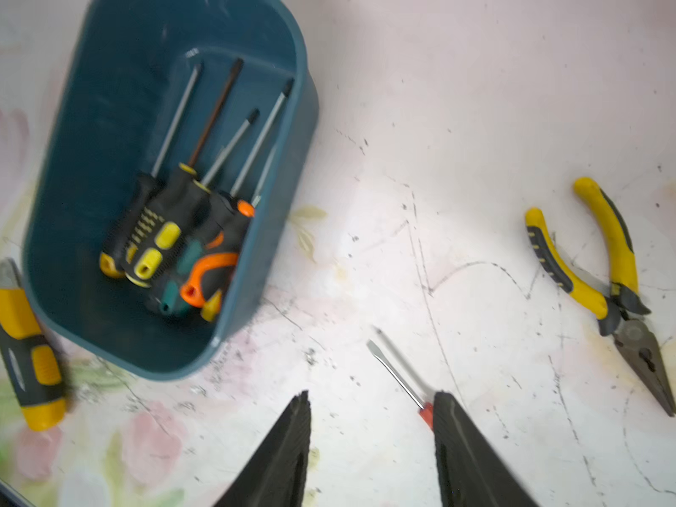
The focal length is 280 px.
**Question:** Is the screwdriver @ 115,247 on the gripper's right or left side?
**Answer:** left

**Question:** From fingertips to the teal storage box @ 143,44, what's the distance, in centimetres? Just the number.
**Answer:** 29.2

**Question:** how far is the screwdriver @ 115,247 in front of gripper along the direction its pointing
[centimetres] Just the number.
**Answer:** 14.7

